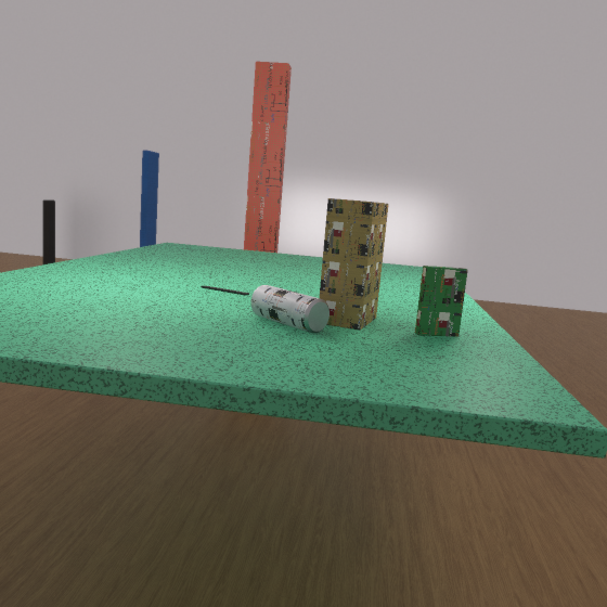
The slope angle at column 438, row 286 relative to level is 90°.
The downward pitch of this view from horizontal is 10°.
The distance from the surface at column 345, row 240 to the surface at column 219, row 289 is 14.1 in.
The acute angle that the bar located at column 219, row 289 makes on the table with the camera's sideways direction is 26°.
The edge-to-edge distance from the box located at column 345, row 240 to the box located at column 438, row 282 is 3.1 in.
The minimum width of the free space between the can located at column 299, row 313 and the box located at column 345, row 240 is 1.0 in.
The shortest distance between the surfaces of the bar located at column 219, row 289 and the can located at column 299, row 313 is 6.9 in.
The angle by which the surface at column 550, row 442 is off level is 90°.
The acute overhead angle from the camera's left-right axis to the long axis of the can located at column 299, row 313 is 47°.
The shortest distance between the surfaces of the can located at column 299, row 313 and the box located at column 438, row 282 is 5.8 in.
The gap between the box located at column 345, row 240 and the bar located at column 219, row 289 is 7.8 in.
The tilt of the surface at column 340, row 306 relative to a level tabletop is 90°.
